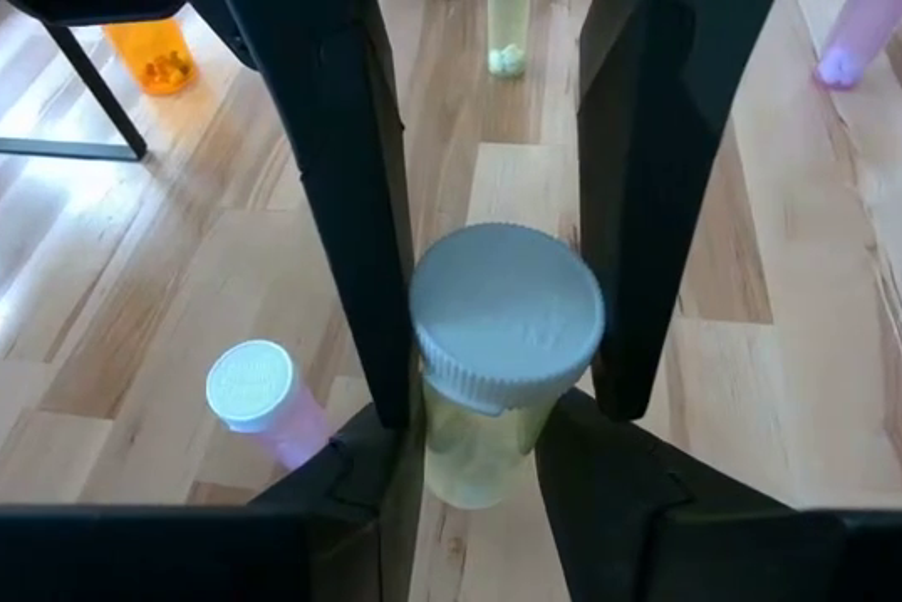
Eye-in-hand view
What does the white cap measure across in mm?
25 mm

